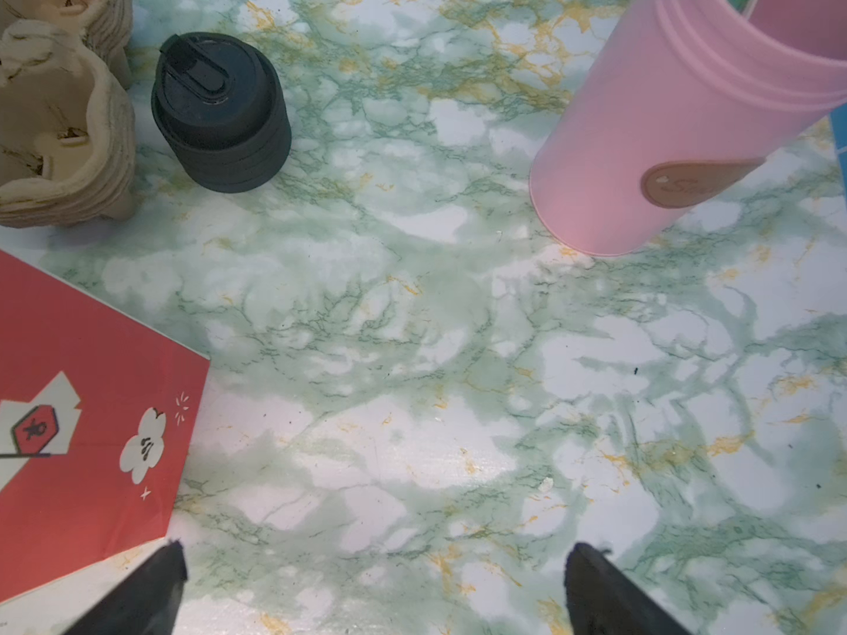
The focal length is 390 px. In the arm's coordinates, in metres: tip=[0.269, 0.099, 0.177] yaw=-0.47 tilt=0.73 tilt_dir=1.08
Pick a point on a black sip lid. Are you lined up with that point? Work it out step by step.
Black sip lid: at (218, 103)
Spot straight below the gripper: (362, 495)
Gap right in the image ≈ -0.095 m
Gap up in the image ≈ 0.232 m
Image right, in the arm's axes = (cos(yaw), sin(yaw)) = (cos(-0.47), sin(-0.47)) = (0.892, -0.453)
Image up, in the arm's axes = (-sin(yaw), cos(yaw)) = (0.453, 0.892)
Move = gap right × image right + gap up × image up = -0.095 × (0.892, -0.453) + 0.232 × (0.453, 0.892) = (0.020, 0.250) m
Goal = tip + move = (0.269, 0.099) + (0.020, 0.250) = (0.289, 0.349) m
Distance to move = √(0.020² + 0.250²) = 0.251 m
Lined up (within 0.02 m)? 0.251 ≥ 0.02, so no
